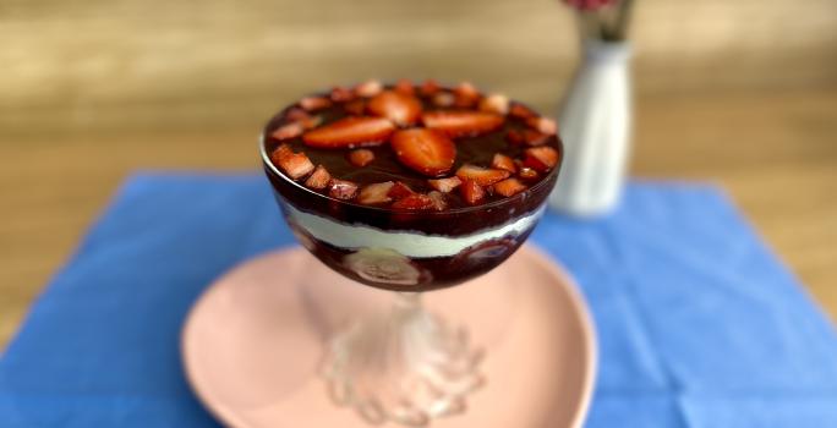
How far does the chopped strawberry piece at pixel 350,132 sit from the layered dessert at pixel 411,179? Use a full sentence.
In the real scene, the layered dessert at pixel 411,179 and the chopped strawberry piece at pixel 350,132 are separated by 39 millimeters, point to point.
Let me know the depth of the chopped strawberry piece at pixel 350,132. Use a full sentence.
Judging by eye, the chopped strawberry piece at pixel 350,132 is 356 millimeters from the camera.
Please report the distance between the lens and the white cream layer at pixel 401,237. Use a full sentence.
Seen from the camera, the white cream layer at pixel 401,237 lies at a depth of 315 millimeters.
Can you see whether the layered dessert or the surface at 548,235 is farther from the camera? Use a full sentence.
Out of the layered dessert and the surface at 548,235, the one further from the camera is the surface at 548,235.
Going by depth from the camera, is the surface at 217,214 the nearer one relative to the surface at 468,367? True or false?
False
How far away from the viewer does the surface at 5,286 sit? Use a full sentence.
The camera depth at the surface at 5,286 is 471 millimeters.
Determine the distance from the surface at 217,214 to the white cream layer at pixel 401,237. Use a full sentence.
A straight line from the surface at 217,214 to the white cream layer at pixel 401,237 would be 234 millimeters long.
